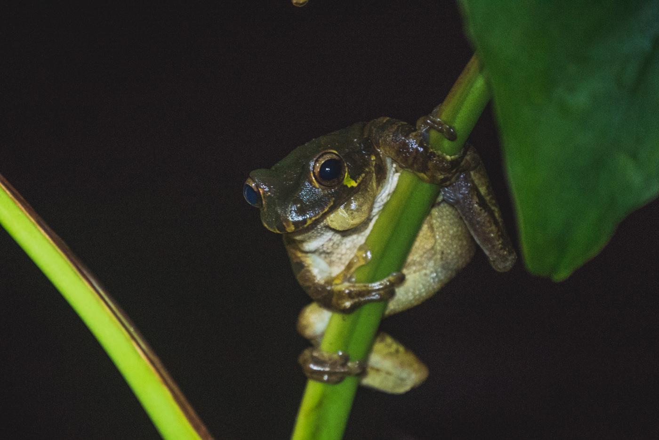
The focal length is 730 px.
What's the camera's distance to the frog at (348, 214)?
roughly 137 mm
which is deeper the point at (64, 259) or the point at (534, 120)
the point at (64, 259)
Please give distance of the frog at (348, 214) from the point at (534, 120).
roughly 63 mm
Looking at this photo, what's the depth of the point at (580, 170)?
roughly 80 mm
What's the distance to the point at (447, 136) from the camera position?
roughly 116 mm
What distance is there between the point at (580, 170) and the point at (64, 259)?
roughly 78 mm
